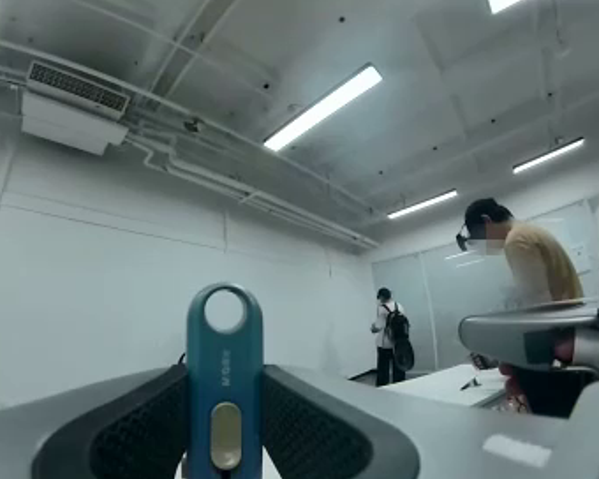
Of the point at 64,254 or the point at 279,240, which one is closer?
the point at 64,254

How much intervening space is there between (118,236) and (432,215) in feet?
15.86

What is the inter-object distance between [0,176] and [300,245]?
3.24 metres

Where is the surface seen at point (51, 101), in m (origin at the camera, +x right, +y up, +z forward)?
(-1.706, 1.066, 1.267)

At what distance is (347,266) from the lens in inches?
173.85

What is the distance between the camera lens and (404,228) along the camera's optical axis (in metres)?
4.98

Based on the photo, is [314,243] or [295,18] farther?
[314,243]

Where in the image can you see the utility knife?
(226, 404)

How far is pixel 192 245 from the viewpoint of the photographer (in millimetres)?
2258

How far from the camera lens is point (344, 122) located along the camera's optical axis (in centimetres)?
274.7

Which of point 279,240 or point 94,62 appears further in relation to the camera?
point 279,240

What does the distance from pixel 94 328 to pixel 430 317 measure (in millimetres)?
4808

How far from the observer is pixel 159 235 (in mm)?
2022

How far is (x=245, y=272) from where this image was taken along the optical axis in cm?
267.2

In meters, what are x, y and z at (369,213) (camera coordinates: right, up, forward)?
(1.121, 0.407, 4.411)

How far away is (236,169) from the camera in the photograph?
2859 mm

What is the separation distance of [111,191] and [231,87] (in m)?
1.33

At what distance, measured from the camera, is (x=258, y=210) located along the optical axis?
3.12 meters
